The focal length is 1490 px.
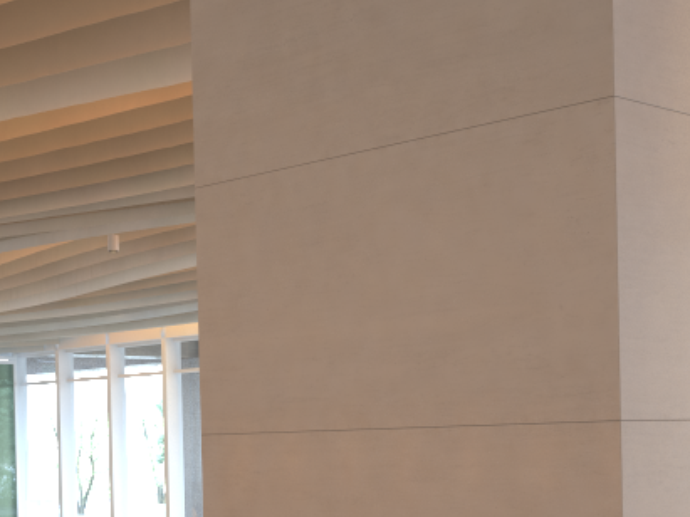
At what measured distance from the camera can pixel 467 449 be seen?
3.14 m

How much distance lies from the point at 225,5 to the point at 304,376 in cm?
96

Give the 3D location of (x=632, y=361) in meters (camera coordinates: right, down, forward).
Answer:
(0.56, 0.20, 2.93)

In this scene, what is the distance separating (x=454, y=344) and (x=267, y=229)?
0.65 metres

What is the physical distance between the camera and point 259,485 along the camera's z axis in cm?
358

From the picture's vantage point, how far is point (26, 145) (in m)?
9.74

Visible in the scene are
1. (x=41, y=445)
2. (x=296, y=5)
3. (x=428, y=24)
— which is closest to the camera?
(x=428, y=24)

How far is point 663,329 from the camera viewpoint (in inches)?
119

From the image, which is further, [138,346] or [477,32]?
[138,346]

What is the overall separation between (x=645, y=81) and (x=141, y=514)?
20437mm

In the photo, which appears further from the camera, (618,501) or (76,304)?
(76,304)

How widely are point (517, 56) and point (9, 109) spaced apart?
4.83 meters

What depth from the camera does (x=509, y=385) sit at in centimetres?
308

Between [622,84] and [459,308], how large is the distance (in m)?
0.56

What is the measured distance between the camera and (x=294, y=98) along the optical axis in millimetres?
3588

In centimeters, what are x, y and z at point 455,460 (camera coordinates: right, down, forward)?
(24, 43, 316)

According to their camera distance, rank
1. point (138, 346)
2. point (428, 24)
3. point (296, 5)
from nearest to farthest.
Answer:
1. point (428, 24)
2. point (296, 5)
3. point (138, 346)

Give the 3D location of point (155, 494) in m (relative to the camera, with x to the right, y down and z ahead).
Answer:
(-2.91, 3.59, 22.48)

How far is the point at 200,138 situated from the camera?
382cm

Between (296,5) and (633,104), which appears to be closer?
(633,104)

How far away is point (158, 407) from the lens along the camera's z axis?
2255 cm

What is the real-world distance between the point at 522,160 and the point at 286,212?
2.28ft

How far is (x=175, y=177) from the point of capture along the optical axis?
9590 millimetres
